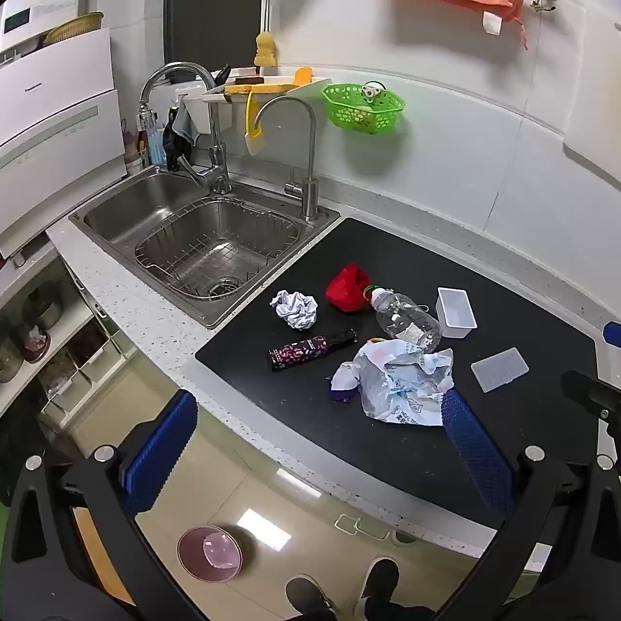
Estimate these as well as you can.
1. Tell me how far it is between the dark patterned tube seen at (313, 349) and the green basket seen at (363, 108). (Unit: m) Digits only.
0.411
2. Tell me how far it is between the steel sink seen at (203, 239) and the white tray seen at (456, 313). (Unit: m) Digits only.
0.631
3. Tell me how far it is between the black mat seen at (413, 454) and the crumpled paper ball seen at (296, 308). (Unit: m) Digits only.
0.243
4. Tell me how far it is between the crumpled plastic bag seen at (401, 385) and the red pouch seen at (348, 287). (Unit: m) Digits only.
0.162
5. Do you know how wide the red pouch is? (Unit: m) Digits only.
0.064
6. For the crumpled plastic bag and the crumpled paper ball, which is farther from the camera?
crumpled paper ball
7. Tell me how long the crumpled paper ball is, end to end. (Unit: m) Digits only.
0.068
